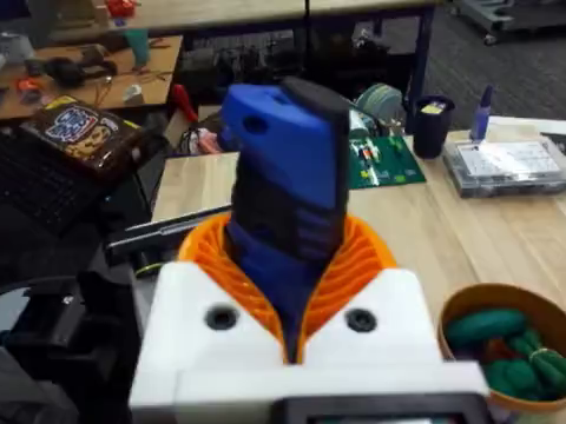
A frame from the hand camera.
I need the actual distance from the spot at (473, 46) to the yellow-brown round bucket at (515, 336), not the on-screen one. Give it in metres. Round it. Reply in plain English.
About 3.8 m, straight-line.
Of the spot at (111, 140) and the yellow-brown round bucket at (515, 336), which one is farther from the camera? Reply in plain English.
The more distant is the spot at (111, 140).
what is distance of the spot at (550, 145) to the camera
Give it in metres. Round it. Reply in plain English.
About 0.8 m from the camera.
